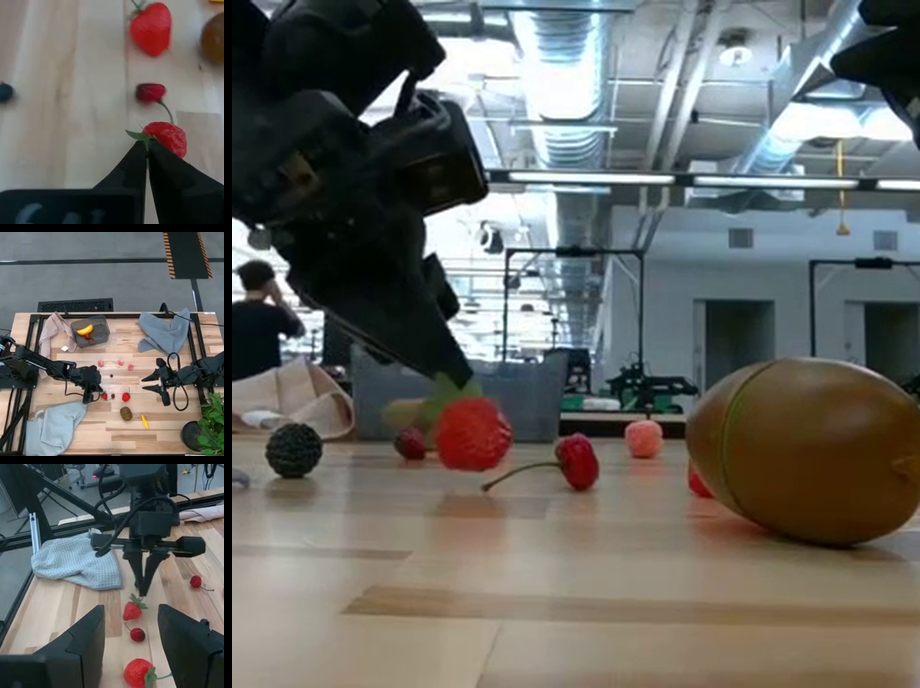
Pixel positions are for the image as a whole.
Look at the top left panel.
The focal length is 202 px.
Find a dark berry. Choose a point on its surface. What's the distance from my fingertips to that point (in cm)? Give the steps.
Where the fingertips would meet: pixel (145, 149), depth ≈ 11.0 cm
Dark berry: pixel (1, 92), depth ≈ 13.6 cm
Forward = object depth − fingertip depth = 13.6 − 11.0 = 2.6 cm
Right of the fingertips ≈ -9.6 cm
Down from the fingertips ≈ -3.4 cm
Distance = √(forward² + right² + down²) = √(2.6² + (-9.6)² + (-3.4)²) = 10.5 cm
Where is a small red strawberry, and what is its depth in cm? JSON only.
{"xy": [167, 138], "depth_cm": 13.1}
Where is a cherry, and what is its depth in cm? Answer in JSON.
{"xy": [149, 92], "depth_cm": 15.8}
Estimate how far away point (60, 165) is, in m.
0.137
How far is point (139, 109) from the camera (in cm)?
16.9
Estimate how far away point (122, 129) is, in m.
0.158
